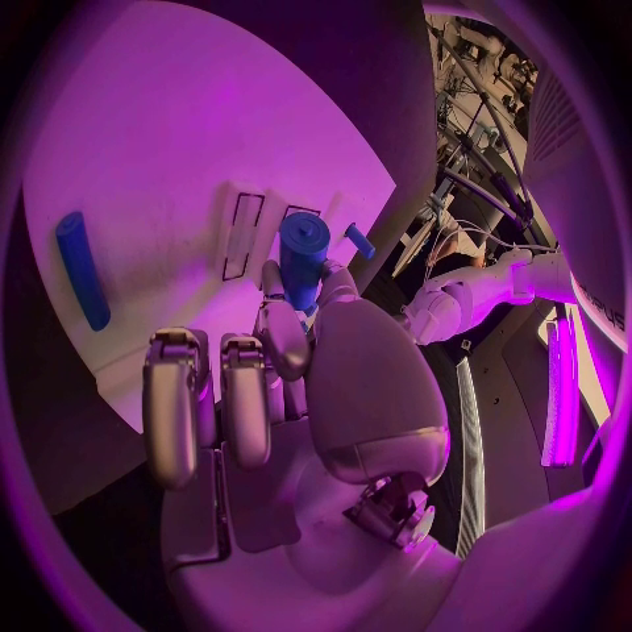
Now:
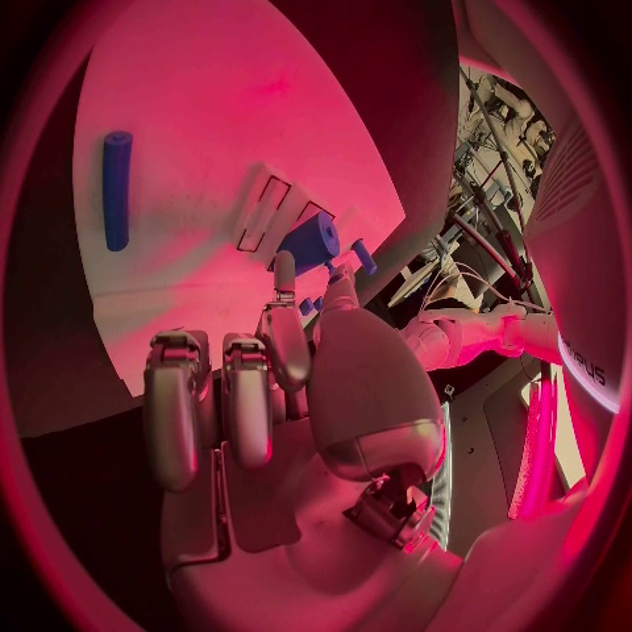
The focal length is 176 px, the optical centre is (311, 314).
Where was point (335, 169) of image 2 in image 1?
[311, 161]
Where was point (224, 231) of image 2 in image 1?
[205, 265]
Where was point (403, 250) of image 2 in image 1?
[399, 220]
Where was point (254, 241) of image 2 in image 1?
[239, 265]
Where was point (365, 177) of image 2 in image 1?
[346, 159]
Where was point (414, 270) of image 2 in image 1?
[412, 234]
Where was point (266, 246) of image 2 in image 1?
[253, 266]
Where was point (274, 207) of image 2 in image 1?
[252, 224]
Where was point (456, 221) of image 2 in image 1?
[447, 175]
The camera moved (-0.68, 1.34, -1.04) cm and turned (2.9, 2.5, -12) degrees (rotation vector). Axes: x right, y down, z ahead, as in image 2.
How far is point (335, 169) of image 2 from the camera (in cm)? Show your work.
Same point in image 1: (311, 161)
Lens distortion: too large to triangulate
Estimated depth ≈ 13.2 cm
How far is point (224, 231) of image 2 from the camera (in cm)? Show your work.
Same point in image 1: (205, 265)
Lens distortion: too large to triangulate
Estimated depth ≈ 12.1 cm
